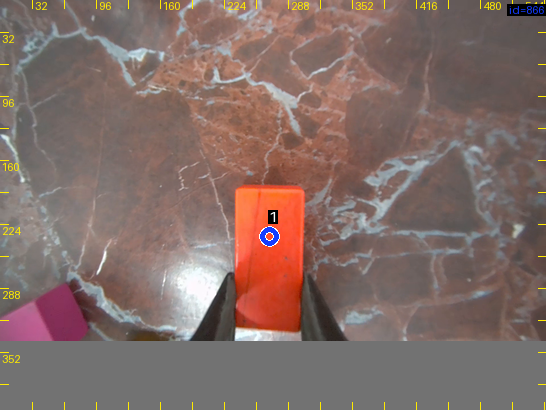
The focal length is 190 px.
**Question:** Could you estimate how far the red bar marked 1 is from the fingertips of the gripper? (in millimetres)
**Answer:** 28

